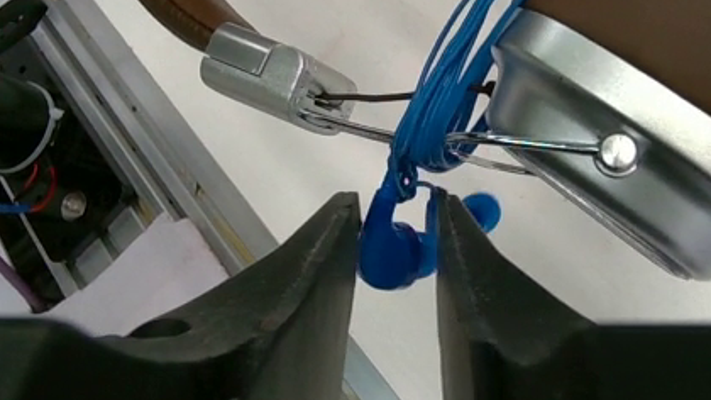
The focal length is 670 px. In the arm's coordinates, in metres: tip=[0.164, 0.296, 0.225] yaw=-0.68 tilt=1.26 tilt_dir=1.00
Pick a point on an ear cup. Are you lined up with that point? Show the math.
Ear cup: at (672, 4)
Spot straight below the gripper: (395, 210)
Error right in the image: about 0.061 m
Error up in the image: about 0.022 m
Image right, in the arm's axes = (cos(yaw), sin(yaw)) = (cos(-0.68), sin(-0.68)) = (0.778, -0.629)
Image up, in the arm's axes = (-sin(yaw), cos(yaw)) = (0.629, 0.778)
Move = error right * image right + error up * image up = 0.061 * (0.778, -0.629) + 0.022 * (0.629, 0.778) = (0.061, -0.021) m
Target = tip + move = (0.164, 0.296) + (0.061, -0.021) = (0.225, 0.275) m
Distance to move = sqrt(0.061^2 + (-0.021)^2) = 0.065 m
Lined up (within 0.02 m)? 0.065 >= 0.02, so no
